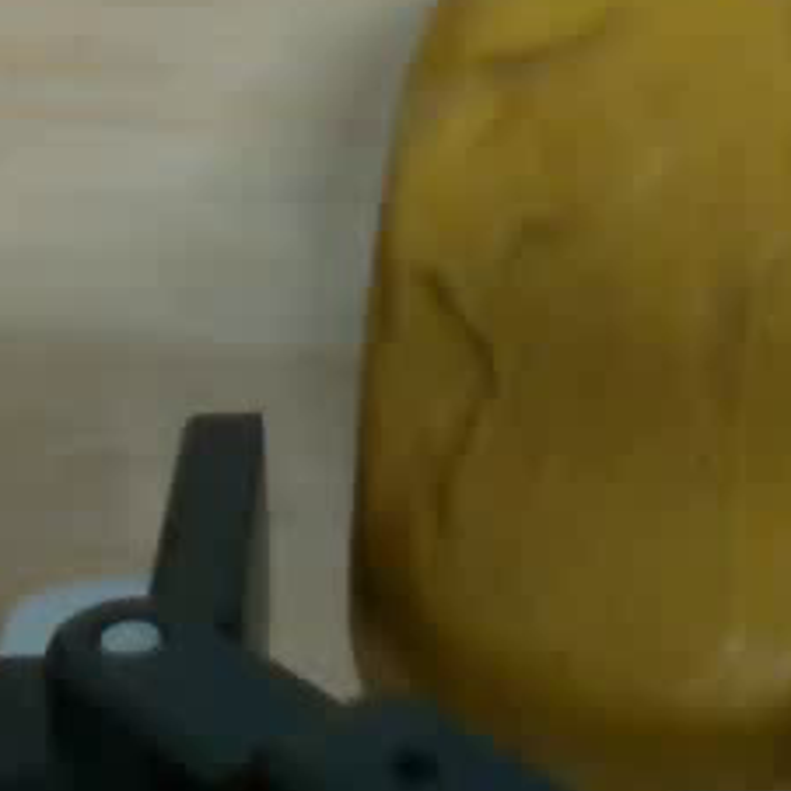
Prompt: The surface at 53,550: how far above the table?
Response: Its height is 0.0 centimetres.

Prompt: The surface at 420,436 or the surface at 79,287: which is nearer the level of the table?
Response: The surface at 79,287 is lower.

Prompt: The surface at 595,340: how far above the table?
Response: It's 5.0 centimetres up.

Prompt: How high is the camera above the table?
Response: It's 22.9 centimetres up.

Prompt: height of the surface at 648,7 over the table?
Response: It's 4.8 centimetres up.

